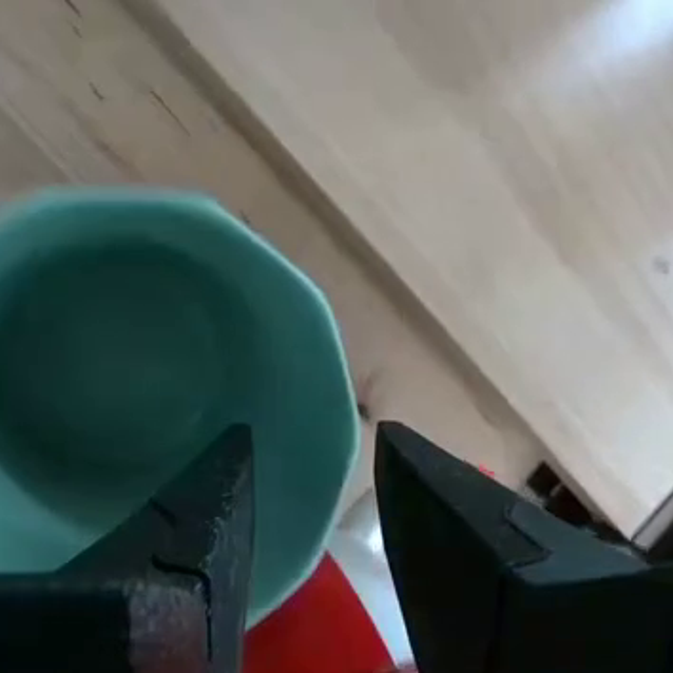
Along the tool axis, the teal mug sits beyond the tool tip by 5.7 centimeters.
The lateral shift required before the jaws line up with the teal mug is 5.8 centimeters to the left.
